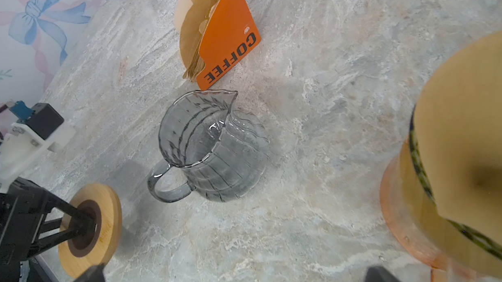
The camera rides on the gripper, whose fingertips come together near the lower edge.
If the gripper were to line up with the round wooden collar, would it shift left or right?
left
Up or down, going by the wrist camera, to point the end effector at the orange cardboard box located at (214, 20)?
up
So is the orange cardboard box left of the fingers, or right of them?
left
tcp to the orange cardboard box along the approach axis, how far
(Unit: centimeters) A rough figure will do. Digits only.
27
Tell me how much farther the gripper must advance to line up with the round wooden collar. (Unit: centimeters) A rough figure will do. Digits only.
16
